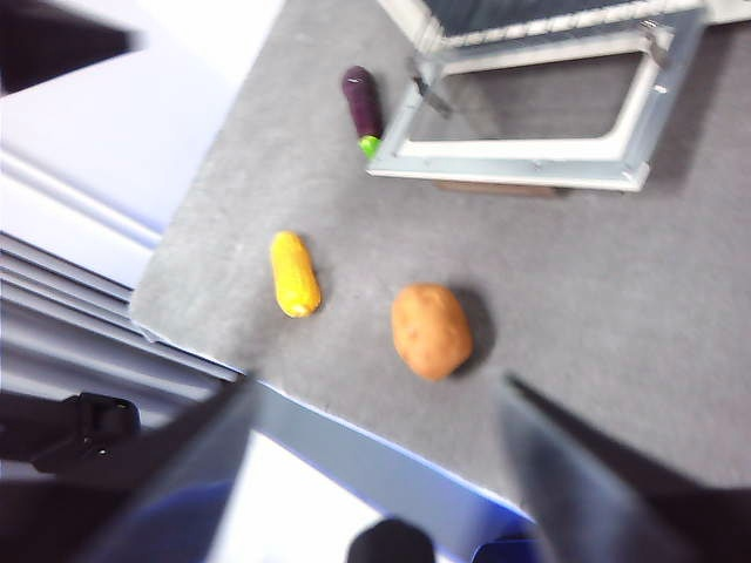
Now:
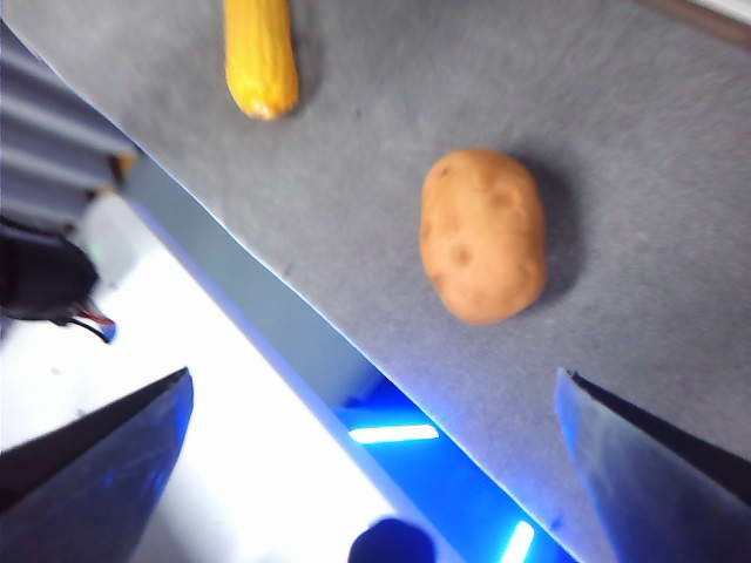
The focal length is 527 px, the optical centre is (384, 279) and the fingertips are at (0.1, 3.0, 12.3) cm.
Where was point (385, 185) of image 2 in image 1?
[378, 331]
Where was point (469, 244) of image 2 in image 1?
[416, 326]
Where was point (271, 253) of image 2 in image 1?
[315, 398]
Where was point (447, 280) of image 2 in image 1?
[409, 351]
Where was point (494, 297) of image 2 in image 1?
[437, 352]
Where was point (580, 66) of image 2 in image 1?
[467, 233]
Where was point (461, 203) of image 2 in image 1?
[408, 308]
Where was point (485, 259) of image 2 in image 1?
[425, 331]
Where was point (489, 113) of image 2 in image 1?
[427, 271]
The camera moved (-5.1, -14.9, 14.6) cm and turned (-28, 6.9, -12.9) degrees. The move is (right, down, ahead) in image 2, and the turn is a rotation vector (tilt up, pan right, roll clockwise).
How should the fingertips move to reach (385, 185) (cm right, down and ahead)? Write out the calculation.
In image 1: (378, 331)
Lens distortion: small
With the camera's turn undone = (378, 331) rotated by (28, -6.9, 12.9) degrees = (329, 53)
Disparity in y = 53 − 185 = -132 px
Pixels from centre = 53 − 279 = -226 px
Depth = (focal length × move down − pixels from centre × move ahead) / disparity = (527 × (-14.9) − (-226) × 14.6) / (-132) = (-7852.3 − (-3299.6)) / (-132) = -4552.7 / (-132) = 34.5 cm
Right of the camera = (x − centre x) × depth / focal length = (385 − 384) × 34.5 / 527 = 0.1 cm
Down from the camera = (y − centre y) × depth / focal length = (185 − 279) × 34.5 / 527 = -6.2 cm
Offset = (right, down, depth) − fingertips = (0.1, -6.2, 34.5) − (0.1, 3.0, 12.3) = (0.0, -9.2, 22.2) cm
Between the fingers? no
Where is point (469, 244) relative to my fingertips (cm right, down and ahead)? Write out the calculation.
In image 1: (416, 326)
Lens distortion: small
With the camera's turn undone = (416, 326) rotated by (28, -6.9, 12.9) degrees = (371, 57)
Disparity in y = 57 − 244 = -187 px
Pixels from centre = 57 − 279 = -222 px
Depth = (focal length × move down − pixels from centre × move ahead) / disparity = (527 × (-14.9) − (-222) × 14.6) / (-187) = (-7852.3 − (-3241.2)) / (-187) = -4611.1 / (-187) = 24.7 cm
Right of the camera = (x − centre x) × depth / focal length = (469 − 384) × 24.7 / 527 = 4.0 cm
Down from the camera = (y − centre y) × depth / focal length = (244 − 279) × 24.7 / 527 = -1.6 cm
Offset = (right, down, depth) − fingertips = (4.0, -1.6, 24.7) − (0.1, 3.0, 12.3) = (3.9, -4.6, 12.4) cm
Between the fingers? no
